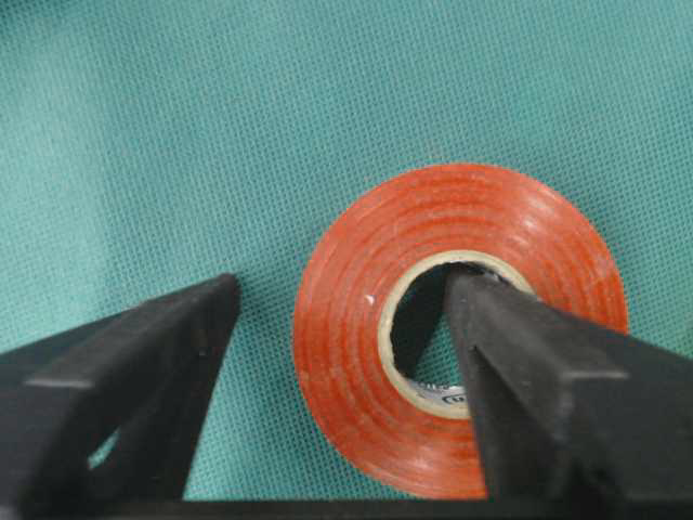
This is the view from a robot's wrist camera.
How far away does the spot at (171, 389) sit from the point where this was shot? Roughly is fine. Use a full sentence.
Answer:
In this image, the depth of the spot at (171, 389) is roughly 5 in.
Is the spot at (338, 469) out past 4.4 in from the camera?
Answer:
yes
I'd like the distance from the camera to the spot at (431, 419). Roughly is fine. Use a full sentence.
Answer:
The camera is separated from the spot at (431, 419) by 6 in.
